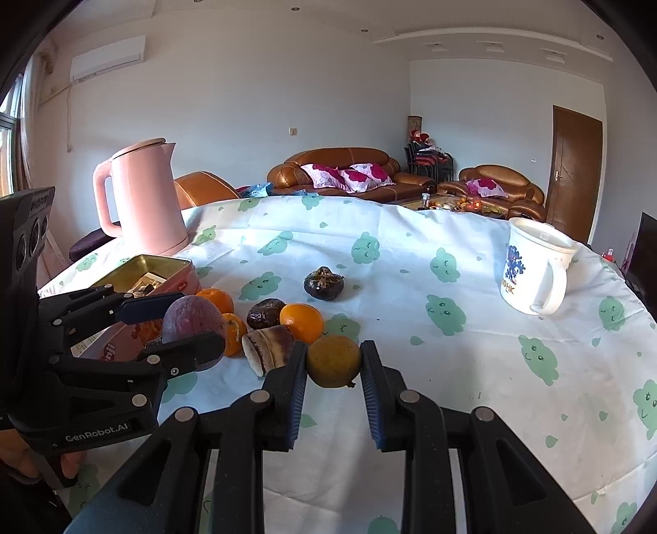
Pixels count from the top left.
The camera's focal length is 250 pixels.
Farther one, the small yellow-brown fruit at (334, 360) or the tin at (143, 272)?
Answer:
The tin
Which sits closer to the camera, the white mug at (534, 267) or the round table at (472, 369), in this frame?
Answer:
The round table
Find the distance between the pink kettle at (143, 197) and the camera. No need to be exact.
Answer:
~34 cm
